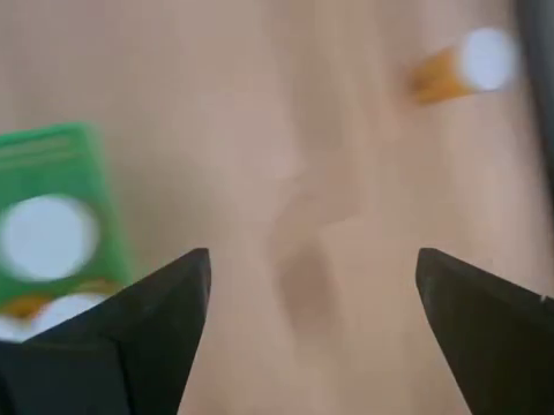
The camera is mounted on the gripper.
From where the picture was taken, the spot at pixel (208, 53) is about 28.0 centimetres away.
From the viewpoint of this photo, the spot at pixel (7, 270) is 24.8 centimetres away.
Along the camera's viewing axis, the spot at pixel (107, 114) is 26.3 centimetres out.
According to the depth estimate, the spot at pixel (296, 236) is 30.6 centimetres from the camera.
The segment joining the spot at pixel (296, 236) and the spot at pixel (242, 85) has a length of 12.6 centimetres.
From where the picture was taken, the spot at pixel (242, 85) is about 28.9 centimetres away.
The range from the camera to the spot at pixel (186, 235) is 28.2 centimetres.
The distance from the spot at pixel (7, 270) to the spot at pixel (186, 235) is 12.0 centimetres.
